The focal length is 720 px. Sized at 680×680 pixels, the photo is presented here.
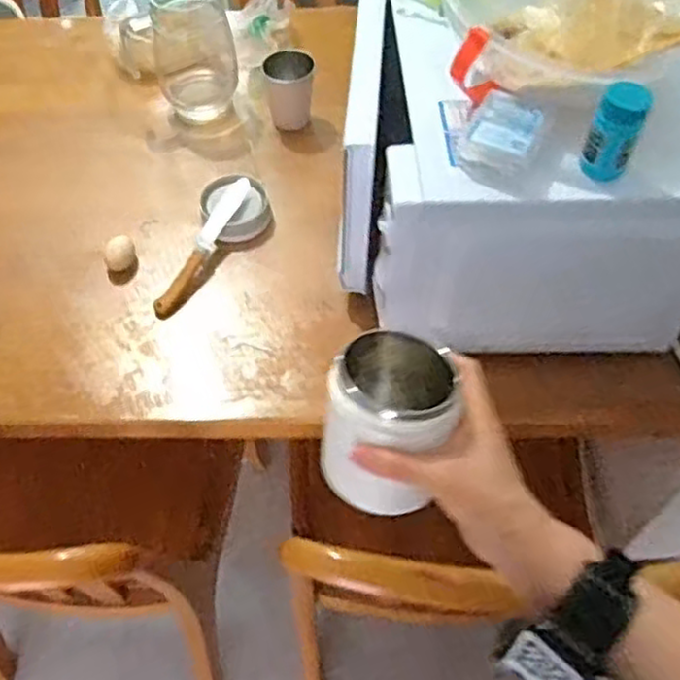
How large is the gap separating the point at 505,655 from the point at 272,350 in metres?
0.461

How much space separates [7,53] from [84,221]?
1.627 feet

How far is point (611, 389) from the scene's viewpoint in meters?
0.865

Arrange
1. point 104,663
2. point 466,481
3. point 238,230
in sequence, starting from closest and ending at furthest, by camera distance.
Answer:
point 466,481, point 238,230, point 104,663

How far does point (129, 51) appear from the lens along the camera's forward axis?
3.327 ft

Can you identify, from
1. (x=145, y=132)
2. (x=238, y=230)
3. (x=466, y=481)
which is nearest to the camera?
(x=466, y=481)

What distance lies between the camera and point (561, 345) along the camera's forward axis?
0.843m

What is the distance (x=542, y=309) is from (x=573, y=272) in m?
0.062

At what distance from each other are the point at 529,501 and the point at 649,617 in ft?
0.284

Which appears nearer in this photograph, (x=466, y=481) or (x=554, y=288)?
(x=466, y=481)

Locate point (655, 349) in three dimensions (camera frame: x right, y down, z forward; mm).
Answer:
(340, 4, 839)

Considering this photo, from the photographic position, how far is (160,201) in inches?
38.41

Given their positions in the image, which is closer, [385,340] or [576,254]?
[385,340]

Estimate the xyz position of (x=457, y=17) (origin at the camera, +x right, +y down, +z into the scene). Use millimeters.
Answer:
(109, -300, 648)

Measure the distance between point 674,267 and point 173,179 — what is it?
64.1 cm

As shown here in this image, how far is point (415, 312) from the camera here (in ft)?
2.477

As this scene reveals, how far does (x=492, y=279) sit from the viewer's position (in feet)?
2.406

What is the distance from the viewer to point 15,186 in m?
0.984

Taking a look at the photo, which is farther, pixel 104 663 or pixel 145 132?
pixel 104 663

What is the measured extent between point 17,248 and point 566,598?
0.772 meters

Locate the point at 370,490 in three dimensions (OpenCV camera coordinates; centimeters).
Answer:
(2.0, 10.6, 55.2)

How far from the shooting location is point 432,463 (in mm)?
507

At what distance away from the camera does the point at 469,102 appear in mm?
696
